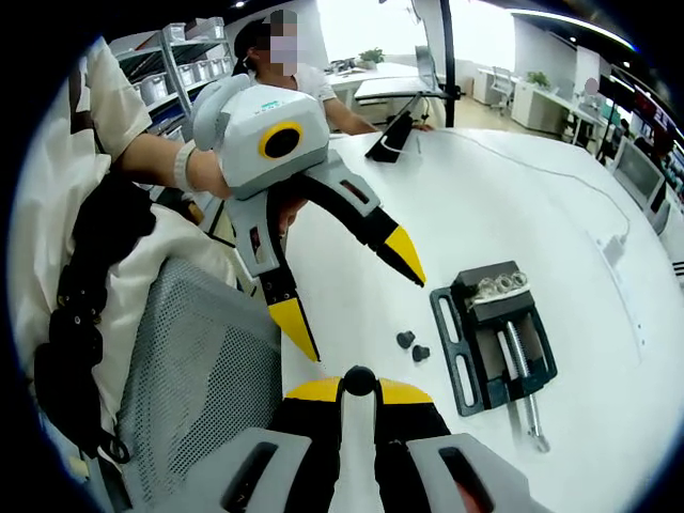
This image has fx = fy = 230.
the point at (412, 168) distance to camera: 42.3 centimeters.
the point at (223, 168) distance to camera: 10.7 centimeters.
the point at (242, 307) distance to camera: 24.5 centimeters.
the stopper near (357, 379) distance to camera: 11.9 centimeters.
the point at (448, 124) distance to camera: 72.3 centimeters.
